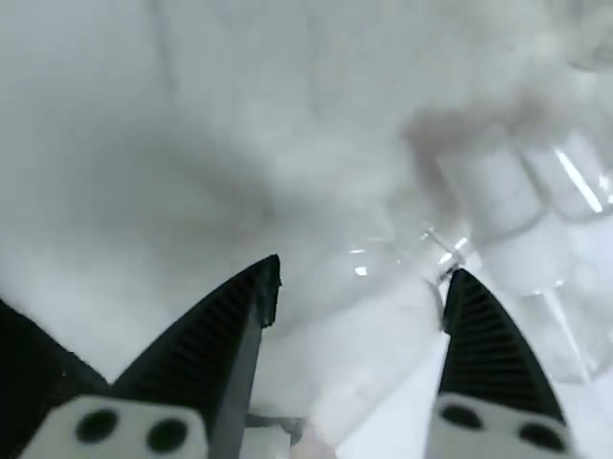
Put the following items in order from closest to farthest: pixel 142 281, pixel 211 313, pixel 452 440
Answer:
pixel 452 440, pixel 211 313, pixel 142 281

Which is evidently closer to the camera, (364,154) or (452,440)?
(452,440)

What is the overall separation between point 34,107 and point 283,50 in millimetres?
73

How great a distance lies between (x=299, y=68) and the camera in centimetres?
11.9

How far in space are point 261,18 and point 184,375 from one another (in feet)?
0.30

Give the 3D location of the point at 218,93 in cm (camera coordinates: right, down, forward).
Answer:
(-2.7, -3.9, 12.3)

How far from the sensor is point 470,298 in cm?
11.5

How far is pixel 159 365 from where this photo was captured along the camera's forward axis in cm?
9.1

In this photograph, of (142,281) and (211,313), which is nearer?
(211,313)

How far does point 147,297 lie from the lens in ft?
0.51

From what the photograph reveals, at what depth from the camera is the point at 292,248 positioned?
0.15 meters

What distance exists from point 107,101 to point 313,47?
0.06m

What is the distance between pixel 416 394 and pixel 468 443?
0.11 m

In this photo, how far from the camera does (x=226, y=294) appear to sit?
0.12 meters

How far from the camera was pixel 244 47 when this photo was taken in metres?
0.12

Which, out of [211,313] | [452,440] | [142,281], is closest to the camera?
[452,440]

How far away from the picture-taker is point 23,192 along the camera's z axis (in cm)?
13.7

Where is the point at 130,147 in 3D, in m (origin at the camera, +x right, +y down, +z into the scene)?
(-0.054, -0.024, 0.128)

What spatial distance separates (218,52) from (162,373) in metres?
0.08

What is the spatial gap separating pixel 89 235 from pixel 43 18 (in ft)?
0.21

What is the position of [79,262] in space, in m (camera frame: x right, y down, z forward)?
(-0.080, 0.011, 0.149)

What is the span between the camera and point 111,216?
0.458 ft
